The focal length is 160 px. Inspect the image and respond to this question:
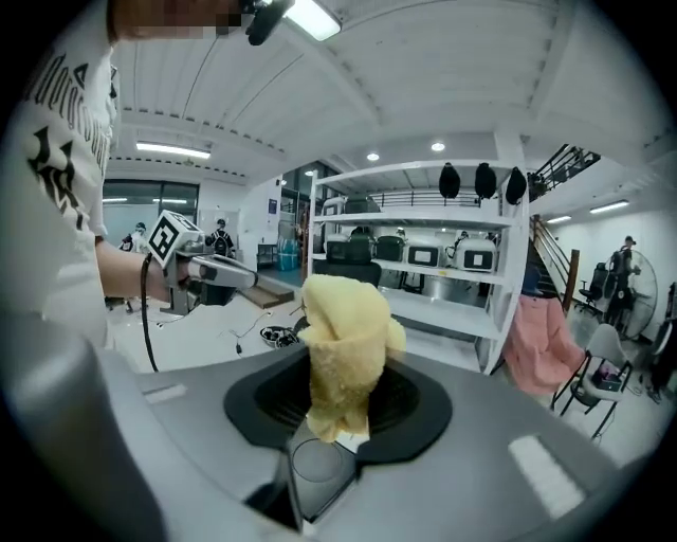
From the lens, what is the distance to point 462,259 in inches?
43.65

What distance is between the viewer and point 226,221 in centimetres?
334.1

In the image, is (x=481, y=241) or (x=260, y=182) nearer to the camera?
(x=481, y=241)

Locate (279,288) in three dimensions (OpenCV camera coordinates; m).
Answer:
(-1.287, 0.452, 3.172)

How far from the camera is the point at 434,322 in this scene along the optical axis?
1192 millimetres

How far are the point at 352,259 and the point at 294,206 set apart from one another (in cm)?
512.1

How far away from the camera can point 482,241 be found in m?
1.018

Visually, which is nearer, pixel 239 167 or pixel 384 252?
pixel 384 252

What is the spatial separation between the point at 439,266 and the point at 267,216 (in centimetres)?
484.2

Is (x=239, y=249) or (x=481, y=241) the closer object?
(x=481, y=241)

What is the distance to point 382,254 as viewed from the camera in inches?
61.24

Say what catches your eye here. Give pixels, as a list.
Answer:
- cloth [345,337]

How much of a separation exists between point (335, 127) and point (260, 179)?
257.2 cm

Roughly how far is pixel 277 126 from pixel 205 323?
3147mm

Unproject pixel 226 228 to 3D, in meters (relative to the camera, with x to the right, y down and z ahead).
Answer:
(-2.820, -0.951, 3.365)

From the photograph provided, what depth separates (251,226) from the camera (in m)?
4.104

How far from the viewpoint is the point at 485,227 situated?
1072 mm

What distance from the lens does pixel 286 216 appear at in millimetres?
5279
